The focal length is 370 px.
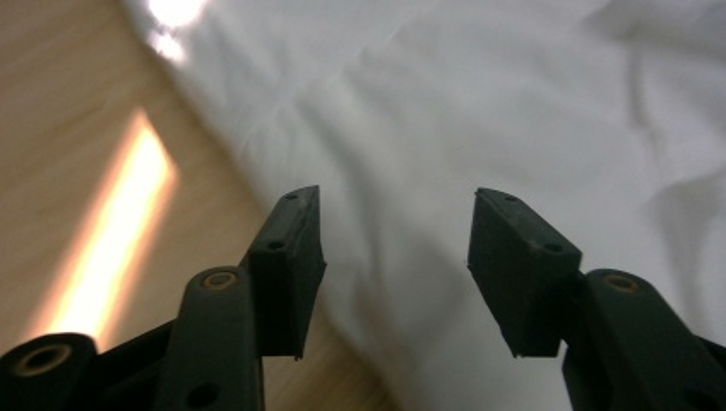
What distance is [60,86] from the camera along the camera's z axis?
23.2 centimetres

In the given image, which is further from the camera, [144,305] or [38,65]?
[38,65]

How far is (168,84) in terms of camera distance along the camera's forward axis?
0.22 metres

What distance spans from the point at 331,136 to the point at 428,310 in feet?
0.33

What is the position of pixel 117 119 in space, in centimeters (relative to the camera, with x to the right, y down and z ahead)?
(-14.4, -5.1, 21.5)

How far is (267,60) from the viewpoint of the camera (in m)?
0.23

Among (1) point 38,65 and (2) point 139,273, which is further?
(1) point 38,65

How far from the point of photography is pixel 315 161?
0.19 metres

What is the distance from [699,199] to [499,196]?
123mm

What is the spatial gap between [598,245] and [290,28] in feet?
0.69

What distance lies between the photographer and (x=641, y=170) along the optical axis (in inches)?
6.62

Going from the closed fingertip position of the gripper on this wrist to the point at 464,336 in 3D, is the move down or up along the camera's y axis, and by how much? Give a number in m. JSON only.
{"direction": "down", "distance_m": 0.048}

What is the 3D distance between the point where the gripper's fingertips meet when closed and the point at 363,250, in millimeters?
56

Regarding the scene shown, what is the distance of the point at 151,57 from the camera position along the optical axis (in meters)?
0.24

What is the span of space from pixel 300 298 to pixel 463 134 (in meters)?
0.13

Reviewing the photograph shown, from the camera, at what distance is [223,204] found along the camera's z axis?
7.19 inches

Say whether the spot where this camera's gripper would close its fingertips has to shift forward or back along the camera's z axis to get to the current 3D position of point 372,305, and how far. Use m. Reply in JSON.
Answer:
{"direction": "forward", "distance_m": 0.041}

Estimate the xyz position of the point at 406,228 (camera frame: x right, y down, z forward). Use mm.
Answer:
(19, 10, 166)

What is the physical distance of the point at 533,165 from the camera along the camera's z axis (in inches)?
6.86

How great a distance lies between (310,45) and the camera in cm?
22.7

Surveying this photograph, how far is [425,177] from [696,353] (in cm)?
13.0

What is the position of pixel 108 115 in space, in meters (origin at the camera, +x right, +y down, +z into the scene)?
(-0.150, -0.053, 0.217)

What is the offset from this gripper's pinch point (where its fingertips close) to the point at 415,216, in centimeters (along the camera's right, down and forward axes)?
(1.4, 0.3, 5.6)

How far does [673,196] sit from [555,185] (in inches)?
1.92

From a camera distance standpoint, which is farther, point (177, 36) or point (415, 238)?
point (177, 36)
